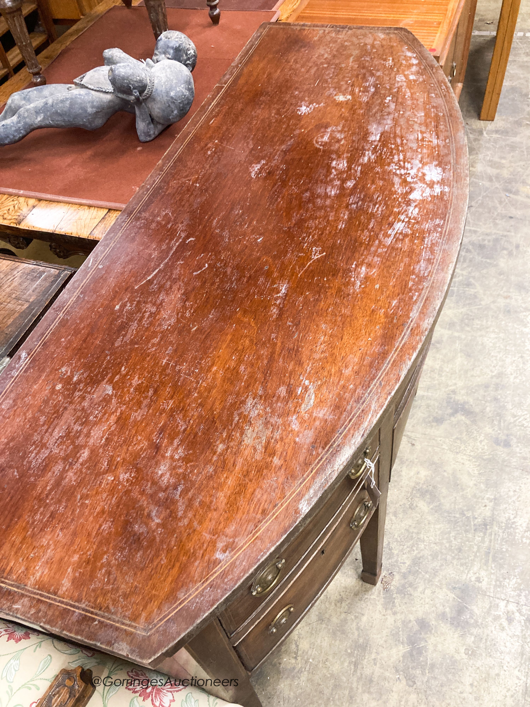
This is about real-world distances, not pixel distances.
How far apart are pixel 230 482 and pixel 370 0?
1895 mm

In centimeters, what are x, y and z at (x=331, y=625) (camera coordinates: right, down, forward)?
(17, 71, 141)

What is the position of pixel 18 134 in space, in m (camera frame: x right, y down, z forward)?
(-0.69, -0.61, 1.51)

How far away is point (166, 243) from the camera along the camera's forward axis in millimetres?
1013

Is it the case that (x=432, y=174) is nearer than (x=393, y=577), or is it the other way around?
(x=432, y=174)

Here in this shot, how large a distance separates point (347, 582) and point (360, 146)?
1104 millimetres

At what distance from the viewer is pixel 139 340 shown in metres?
0.88

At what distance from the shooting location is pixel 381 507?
1170mm

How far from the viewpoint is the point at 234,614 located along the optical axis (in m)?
0.72

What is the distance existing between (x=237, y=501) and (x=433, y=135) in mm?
857

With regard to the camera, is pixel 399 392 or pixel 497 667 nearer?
pixel 399 392

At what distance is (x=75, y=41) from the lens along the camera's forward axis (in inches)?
80.8

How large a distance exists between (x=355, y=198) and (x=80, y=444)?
651mm

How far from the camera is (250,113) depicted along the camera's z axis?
1.25 metres

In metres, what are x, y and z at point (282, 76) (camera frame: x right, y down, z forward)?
(0.04, -0.69, 1.34)

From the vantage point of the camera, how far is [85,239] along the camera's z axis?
4.43ft

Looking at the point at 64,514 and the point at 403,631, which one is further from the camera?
the point at 403,631

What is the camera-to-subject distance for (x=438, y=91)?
3.98 feet

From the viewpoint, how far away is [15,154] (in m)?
1.59

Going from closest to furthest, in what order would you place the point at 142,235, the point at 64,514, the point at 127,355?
the point at 64,514 < the point at 127,355 < the point at 142,235

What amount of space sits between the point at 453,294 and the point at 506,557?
0.96 metres

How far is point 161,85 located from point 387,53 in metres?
0.58

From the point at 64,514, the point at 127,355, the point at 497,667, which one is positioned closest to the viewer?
the point at 64,514
